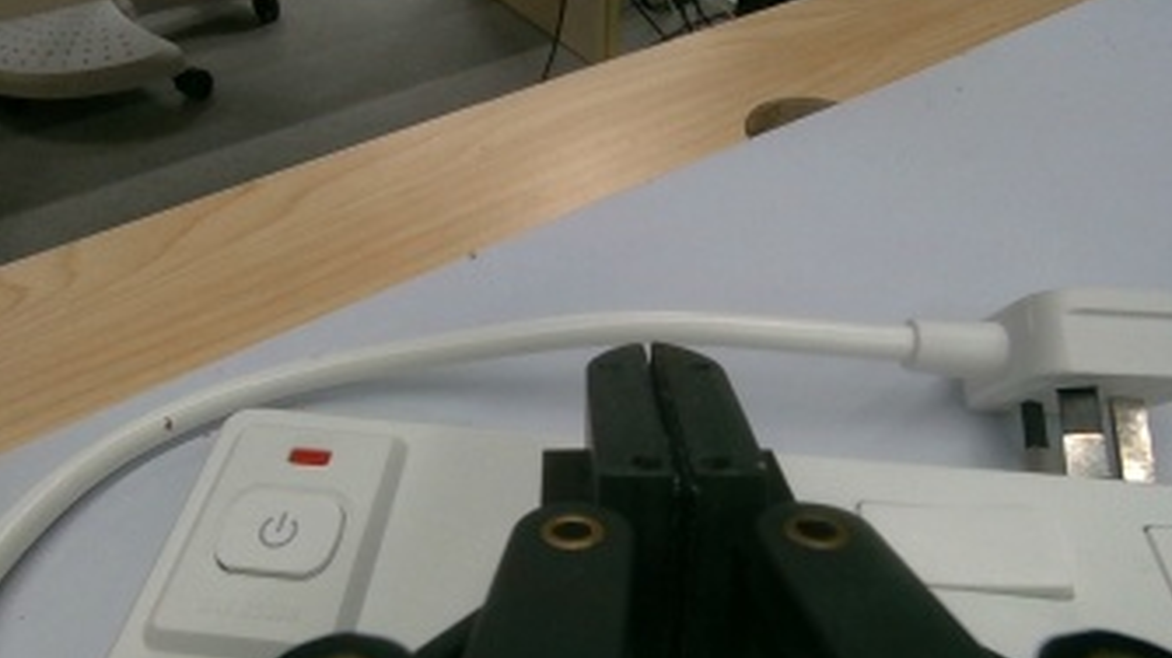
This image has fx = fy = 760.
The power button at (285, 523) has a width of 1.8 cm.
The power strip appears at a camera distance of 11.4 cm.
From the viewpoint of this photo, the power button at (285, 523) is 11.4 cm away.
